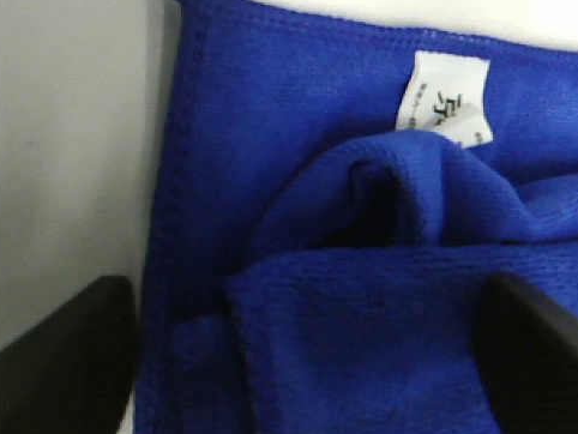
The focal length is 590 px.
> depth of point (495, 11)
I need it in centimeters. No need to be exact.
15cm
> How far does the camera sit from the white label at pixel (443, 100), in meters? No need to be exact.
0.15m
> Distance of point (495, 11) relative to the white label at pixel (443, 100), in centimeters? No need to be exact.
3cm
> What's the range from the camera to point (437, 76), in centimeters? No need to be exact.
15cm
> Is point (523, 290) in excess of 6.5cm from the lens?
yes
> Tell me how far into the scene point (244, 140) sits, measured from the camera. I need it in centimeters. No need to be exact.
13cm
